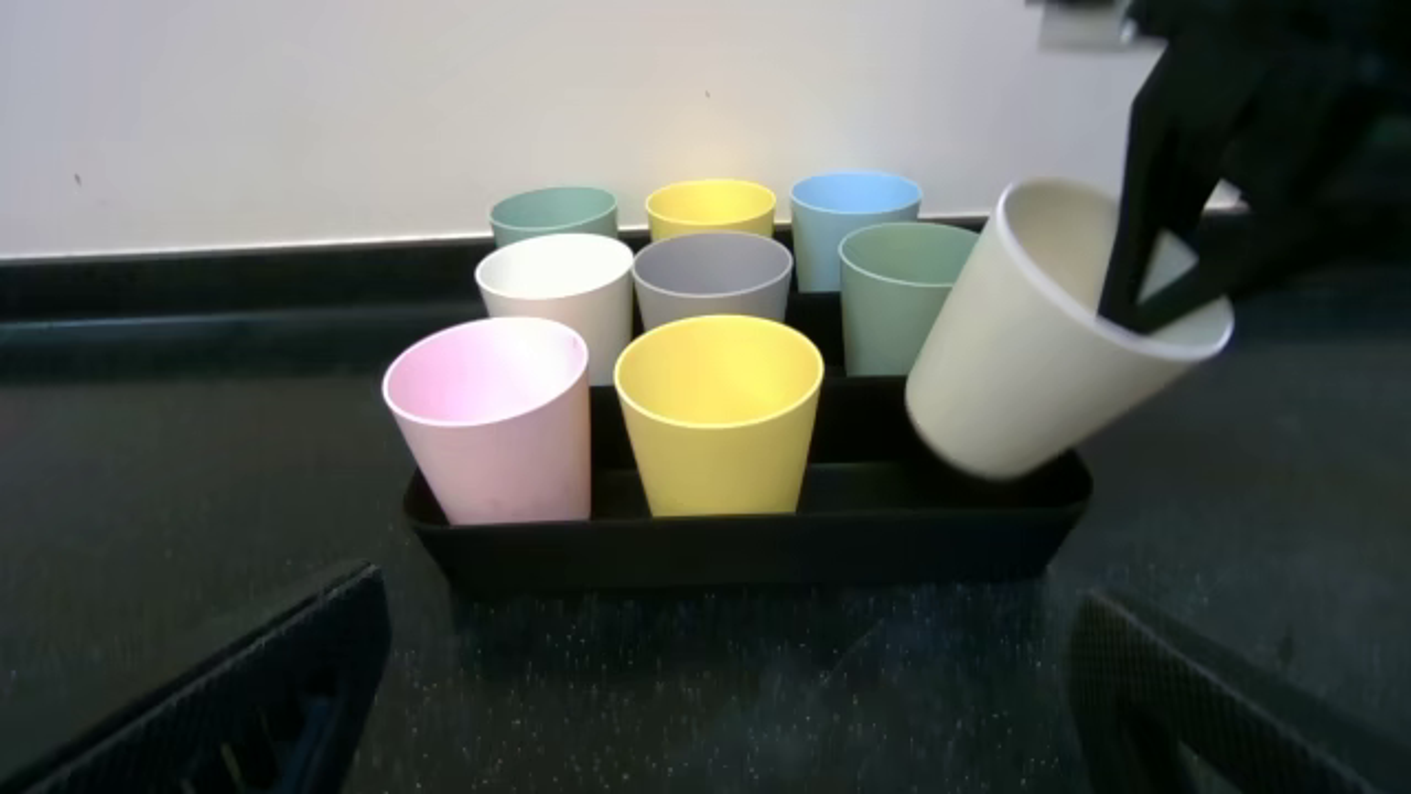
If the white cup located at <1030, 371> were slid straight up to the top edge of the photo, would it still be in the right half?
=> Yes.
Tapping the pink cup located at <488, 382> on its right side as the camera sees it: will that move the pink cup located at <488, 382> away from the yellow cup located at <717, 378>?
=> Yes.
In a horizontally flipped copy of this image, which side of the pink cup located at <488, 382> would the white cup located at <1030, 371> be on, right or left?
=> Left.
